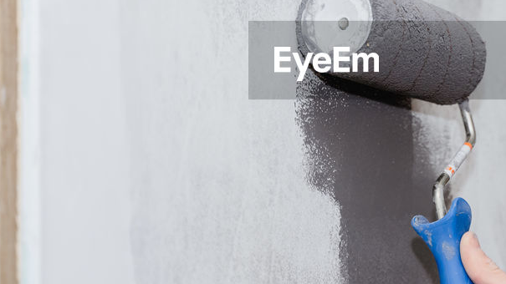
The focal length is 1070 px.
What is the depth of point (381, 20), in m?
0.569
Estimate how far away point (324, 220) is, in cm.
62.4
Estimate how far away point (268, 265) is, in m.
0.587
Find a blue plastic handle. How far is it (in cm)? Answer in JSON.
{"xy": [462, 283], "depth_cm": 61.4}
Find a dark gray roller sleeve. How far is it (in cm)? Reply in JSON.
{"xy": [411, 43], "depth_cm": 59.5}
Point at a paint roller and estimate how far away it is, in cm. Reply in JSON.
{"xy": [426, 76], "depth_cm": 62.1}
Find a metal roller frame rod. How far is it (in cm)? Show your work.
Position in the image: (454, 161)
Endpoints: (436, 217), (468, 100)
Apparent span = sqrt((468 - 436)**2 + (217 - 100)**2) = 121 px
Real span ~ 7.3 cm
Distance = focal length * real span / apparent span = 1070 * 7.3 / 121 = 64.6 cm
